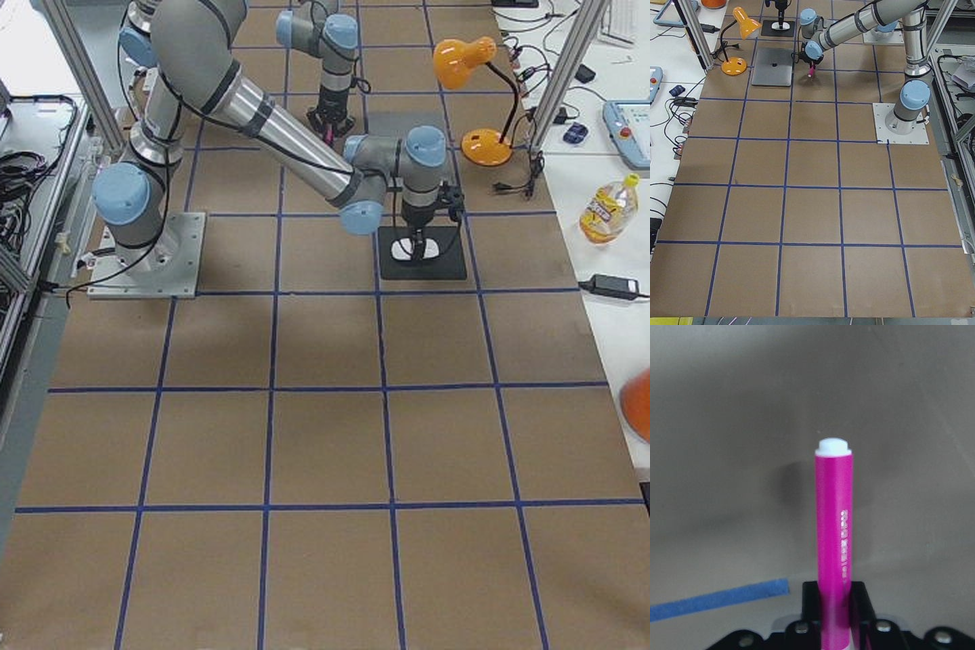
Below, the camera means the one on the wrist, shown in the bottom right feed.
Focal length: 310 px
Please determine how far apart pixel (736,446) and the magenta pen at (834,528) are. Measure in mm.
64 millimeters
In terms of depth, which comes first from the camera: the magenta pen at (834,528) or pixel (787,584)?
the magenta pen at (834,528)
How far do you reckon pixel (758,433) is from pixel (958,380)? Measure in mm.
95 millimeters
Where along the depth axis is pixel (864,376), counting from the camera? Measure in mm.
144 millimeters
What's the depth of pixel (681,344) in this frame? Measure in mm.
146 millimeters
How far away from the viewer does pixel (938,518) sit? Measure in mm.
157 millimeters
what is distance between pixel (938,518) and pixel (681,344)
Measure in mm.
149 millimeters
